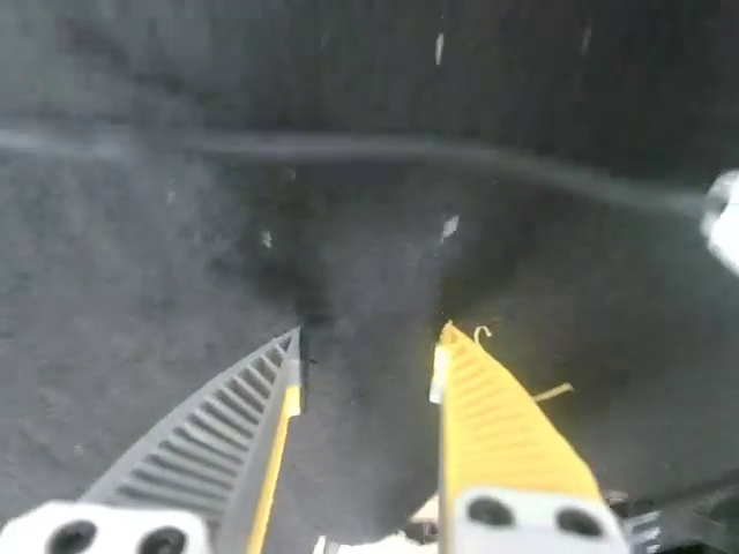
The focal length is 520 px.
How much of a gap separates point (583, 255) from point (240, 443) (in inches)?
3.47

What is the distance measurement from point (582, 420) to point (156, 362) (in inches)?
4.89

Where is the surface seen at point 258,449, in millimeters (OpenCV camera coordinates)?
(-17, 31, 92)

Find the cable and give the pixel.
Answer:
(380, 148)

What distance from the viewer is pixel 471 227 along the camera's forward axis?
119 mm

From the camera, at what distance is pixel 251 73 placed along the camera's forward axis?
0.097m

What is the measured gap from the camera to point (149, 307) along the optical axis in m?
0.126

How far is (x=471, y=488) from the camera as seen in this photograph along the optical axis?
78 millimetres

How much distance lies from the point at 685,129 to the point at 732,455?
0.127 meters

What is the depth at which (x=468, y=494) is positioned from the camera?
0.251 feet

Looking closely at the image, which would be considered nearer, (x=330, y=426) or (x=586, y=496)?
(x=586, y=496)

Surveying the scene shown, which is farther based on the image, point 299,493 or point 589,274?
point 299,493

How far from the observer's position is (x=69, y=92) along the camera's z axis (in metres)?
0.096

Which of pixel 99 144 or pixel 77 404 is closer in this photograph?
pixel 99 144

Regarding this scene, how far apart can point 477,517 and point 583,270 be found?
74 millimetres

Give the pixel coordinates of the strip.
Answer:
(726,218)

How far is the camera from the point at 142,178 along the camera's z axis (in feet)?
0.352

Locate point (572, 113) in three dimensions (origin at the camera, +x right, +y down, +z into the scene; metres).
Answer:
(0.043, -0.031, 0.106)

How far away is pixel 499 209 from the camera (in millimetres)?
117
